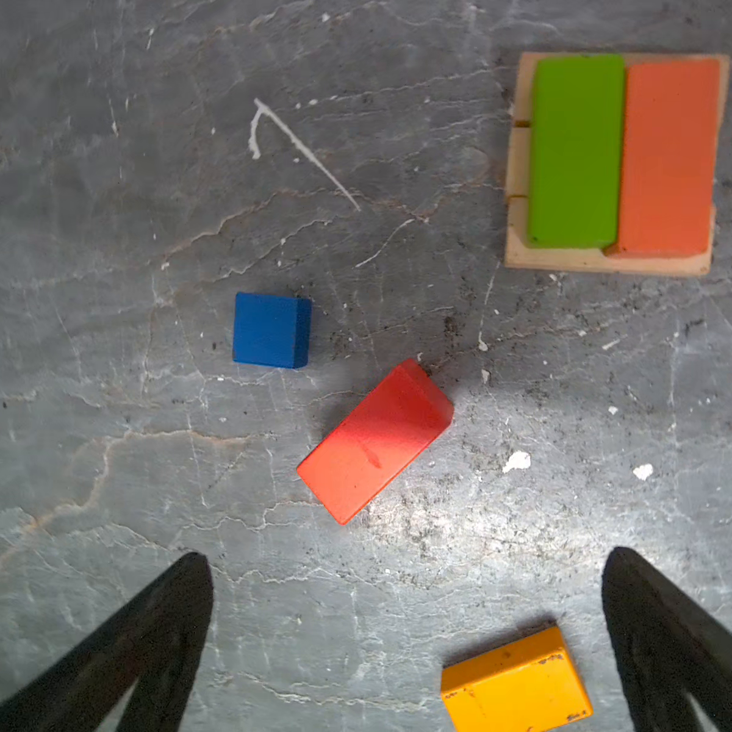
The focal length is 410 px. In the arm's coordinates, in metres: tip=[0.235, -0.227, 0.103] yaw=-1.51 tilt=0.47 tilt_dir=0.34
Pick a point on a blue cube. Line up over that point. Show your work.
Blue cube: at (271, 321)
Going straight down, the gripper lands at: (432, 460)
Error right in the image: about -0.071 m
Error up in the image: about 0.059 m
Image right, in the arm's axes = (cos(yaw), sin(yaw)) = (cos(-1.51), sin(-1.51)) = (0.061, -0.998)
Image up, in the arm's axes = (-sin(yaw), cos(yaw)) = (0.998, 0.061)
Move = error right * image right + error up * image up = -0.071 * (0.061, -0.998) + 0.059 * (0.998, 0.061) = (0.055, 0.074) m
Target = tip + move = (0.235, -0.227) + (0.055, 0.074) = (0.290, -0.153) m
Distance to move = sqrt(0.055^2 + 0.074^2) = 0.092 m
Lined up before the move (within 0.02 m)? 0.092 >= 0.02, so no
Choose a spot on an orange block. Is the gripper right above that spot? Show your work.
Orange block: at (402, 415)
Going straight down, the gripper lands at: (432, 460)
Error right in the image: about -0.011 m
Error up in the image: about 0.025 m
Image right, in the arm's axes = (cos(yaw), sin(yaw)) = (cos(-1.51), sin(-1.51)) = (0.061, -0.998)
Image up, in the arm's axes = (-sin(yaw), cos(yaw)) = (0.998, 0.061)
Move = error right * image right + error up * image up = -0.011 * (0.061, -0.998) + 0.025 * (0.998, 0.061) = (0.024, 0.013) m
Target = tip + move = (0.235, -0.227) + (0.024, 0.013) = (0.259, -0.214) m
Distance to move = sqrt(0.024^2 + 0.013^2) = 0.027 m
Lined up (within 0.02 m)? 0.027 >= 0.02, so no
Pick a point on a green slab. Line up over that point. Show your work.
Green slab: at (576, 120)
Going straight down, the gripper lands at: (432, 460)
Error right in the image: about 0.053 m
Error up in the image: about 0.123 m
Image right, in the arm's axes = (cos(yaw), sin(yaw)) = (cos(-1.51), sin(-1.51)) = (0.061, -0.998)
Image up, in the arm's axes = (-sin(yaw), cos(yaw)) = (0.998, 0.061)
Move = error right * image right + error up * image up = 0.053 * (0.061, -0.998) + 0.123 * (0.998, 0.061) = (0.126, -0.045) m
Target = tip + move = (0.235, -0.227) + (0.126, -0.045) = (0.361, -0.272) m
Distance to move = sqrt(0.126^2 + (-0.045)^2) = 0.134 m
Lined up before the move (within 0.02 m)? 0.134 >= 0.02, so no
